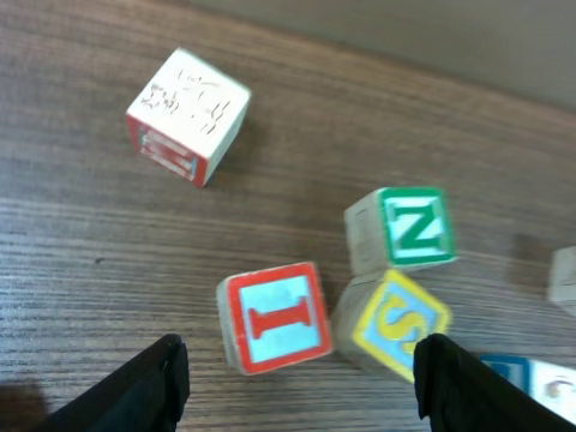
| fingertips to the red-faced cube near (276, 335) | 1.1 in |
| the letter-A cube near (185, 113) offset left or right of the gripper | left: 1.6 in |
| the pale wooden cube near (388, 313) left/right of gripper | right |
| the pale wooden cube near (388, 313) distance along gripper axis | 1.4 in |
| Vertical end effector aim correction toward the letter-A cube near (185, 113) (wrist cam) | up |
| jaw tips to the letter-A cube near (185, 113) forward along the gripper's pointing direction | 2.5 in |
